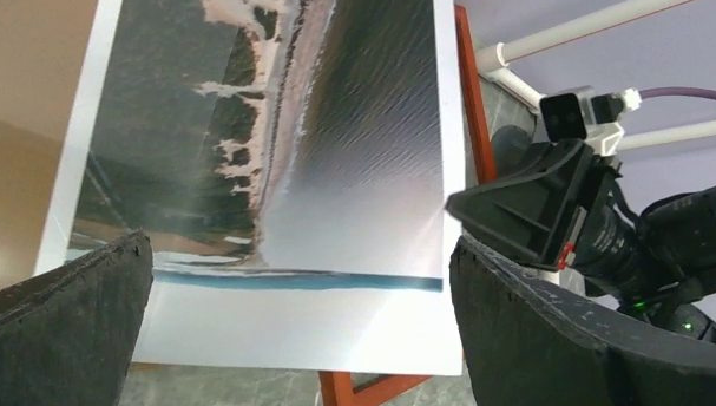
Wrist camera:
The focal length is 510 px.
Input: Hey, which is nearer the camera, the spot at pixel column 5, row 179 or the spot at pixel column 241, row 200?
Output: The spot at pixel column 5, row 179
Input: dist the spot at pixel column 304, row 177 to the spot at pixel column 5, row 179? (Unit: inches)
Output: 7.8 inches
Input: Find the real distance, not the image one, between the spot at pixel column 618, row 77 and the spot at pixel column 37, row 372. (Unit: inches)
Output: 33.4 inches
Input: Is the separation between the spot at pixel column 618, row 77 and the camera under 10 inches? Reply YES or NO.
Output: NO
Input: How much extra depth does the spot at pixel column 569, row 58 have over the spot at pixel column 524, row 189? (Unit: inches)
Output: 14.5 inches
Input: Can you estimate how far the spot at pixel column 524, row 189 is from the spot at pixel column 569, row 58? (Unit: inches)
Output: 18.0 inches
